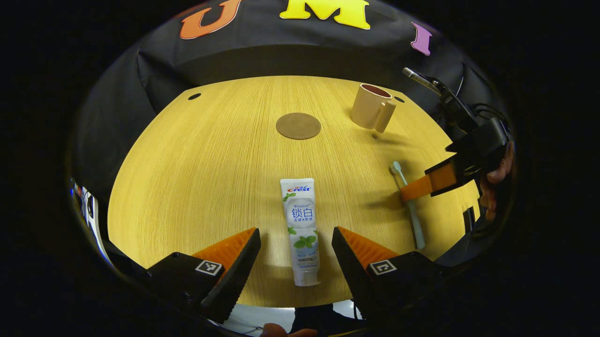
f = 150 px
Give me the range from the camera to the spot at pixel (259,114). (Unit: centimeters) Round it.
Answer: Estimated at 28 cm.
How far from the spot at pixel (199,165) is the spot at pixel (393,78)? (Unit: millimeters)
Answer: I get 801 mm.
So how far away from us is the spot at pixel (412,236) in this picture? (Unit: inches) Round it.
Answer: Depth: 6 in.
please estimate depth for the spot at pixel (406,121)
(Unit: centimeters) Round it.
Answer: Estimated at 32 cm.
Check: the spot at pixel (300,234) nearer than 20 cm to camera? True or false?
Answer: true
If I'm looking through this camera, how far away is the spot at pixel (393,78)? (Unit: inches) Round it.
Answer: Roughly 18 in.
